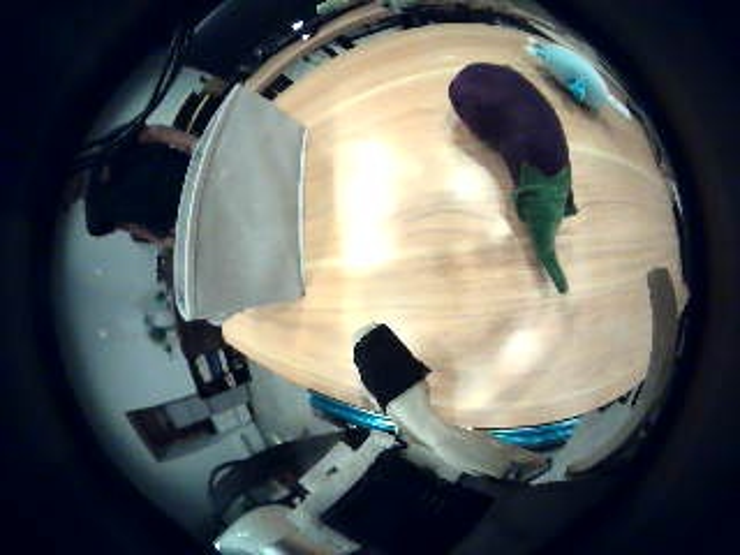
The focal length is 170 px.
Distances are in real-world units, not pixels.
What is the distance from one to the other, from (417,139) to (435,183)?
0.064m

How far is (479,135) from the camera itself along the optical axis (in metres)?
0.122

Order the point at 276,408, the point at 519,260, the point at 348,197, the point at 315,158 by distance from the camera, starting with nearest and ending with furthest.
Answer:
the point at 519,260, the point at 348,197, the point at 315,158, the point at 276,408

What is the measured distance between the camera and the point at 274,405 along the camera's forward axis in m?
1.694

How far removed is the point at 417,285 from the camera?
176mm

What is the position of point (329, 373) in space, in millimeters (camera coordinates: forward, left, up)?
(236, 58, -151)

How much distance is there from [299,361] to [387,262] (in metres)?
0.228

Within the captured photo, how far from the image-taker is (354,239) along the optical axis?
0.687 ft

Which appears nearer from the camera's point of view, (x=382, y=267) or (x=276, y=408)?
(x=382, y=267)

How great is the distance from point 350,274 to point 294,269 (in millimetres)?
81

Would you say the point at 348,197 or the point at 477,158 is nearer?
the point at 477,158

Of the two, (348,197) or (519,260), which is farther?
(348,197)

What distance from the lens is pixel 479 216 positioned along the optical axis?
14.5cm

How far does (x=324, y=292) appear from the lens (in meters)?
0.234

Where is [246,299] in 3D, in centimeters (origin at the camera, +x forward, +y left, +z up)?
(17.0, 13.7, -3.0)

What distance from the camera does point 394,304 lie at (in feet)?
0.618

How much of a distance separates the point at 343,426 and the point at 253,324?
0.302 metres

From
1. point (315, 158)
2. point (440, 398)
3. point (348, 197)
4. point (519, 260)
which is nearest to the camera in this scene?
point (519, 260)

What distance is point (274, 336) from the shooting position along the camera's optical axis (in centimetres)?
29.9

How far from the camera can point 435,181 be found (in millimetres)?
163

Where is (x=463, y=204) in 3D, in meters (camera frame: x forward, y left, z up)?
(0.151, -0.094, 0.068)

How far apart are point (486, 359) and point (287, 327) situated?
0.953ft

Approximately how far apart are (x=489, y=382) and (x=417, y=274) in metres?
0.143
